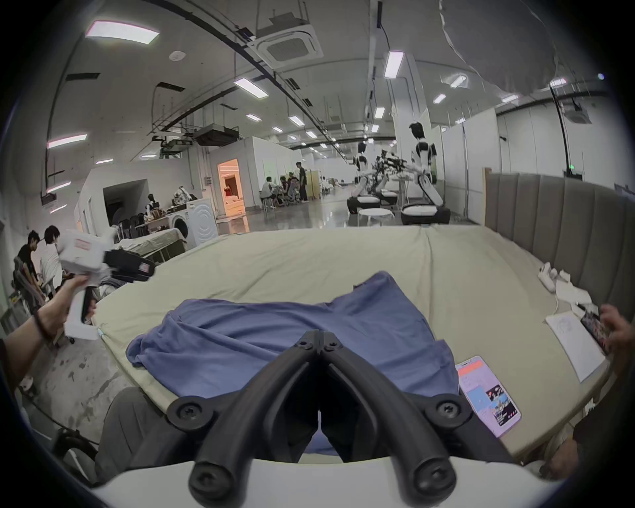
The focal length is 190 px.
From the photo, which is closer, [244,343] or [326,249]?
[244,343]

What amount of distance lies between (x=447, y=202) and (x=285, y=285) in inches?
168.96

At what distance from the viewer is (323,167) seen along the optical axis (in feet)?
24.394

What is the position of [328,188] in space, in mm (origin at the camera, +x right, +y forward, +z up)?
(479, 7488, 2746)

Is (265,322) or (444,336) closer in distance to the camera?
(444,336)

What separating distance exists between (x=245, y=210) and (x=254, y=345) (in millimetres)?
8025

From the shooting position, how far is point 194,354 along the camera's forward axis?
0.289 m

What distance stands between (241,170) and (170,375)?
815.3 centimetres

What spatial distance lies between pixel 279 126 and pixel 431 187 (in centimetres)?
754.1

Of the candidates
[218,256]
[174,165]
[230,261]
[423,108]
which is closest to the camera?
[230,261]

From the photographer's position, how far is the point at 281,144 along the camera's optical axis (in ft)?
24.633

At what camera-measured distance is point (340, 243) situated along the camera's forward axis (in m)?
0.862

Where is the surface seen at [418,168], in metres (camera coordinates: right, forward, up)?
(1.302, 2.030, 1.100)

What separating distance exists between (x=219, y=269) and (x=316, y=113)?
29.693 feet

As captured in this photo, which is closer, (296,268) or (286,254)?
(296,268)

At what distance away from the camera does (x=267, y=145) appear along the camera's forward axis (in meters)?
7.242

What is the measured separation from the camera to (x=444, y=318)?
32.1 centimetres

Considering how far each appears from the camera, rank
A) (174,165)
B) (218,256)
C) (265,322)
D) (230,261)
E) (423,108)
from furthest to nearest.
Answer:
1. (174,165)
2. (423,108)
3. (218,256)
4. (230,261)
5. (265,322)

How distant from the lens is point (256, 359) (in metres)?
0.294

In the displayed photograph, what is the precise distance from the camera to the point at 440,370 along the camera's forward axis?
0.198m

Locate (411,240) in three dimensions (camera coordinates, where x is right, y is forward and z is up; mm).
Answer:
(437, 806, 65)

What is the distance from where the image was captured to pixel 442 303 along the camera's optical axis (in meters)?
0.370

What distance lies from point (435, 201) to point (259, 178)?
6.592 metres
